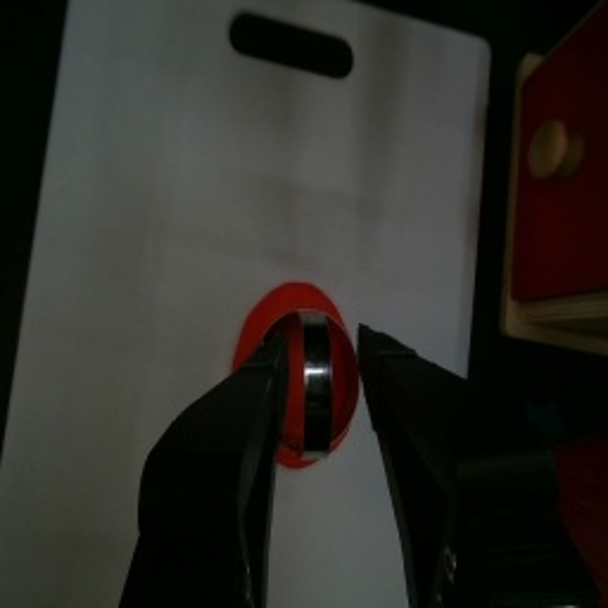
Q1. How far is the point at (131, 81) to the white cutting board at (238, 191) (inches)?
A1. Approximately 3.1 inches.

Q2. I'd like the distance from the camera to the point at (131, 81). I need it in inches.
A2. Close to 8.6 inches.

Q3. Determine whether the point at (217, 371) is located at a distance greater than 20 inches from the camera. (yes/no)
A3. No.

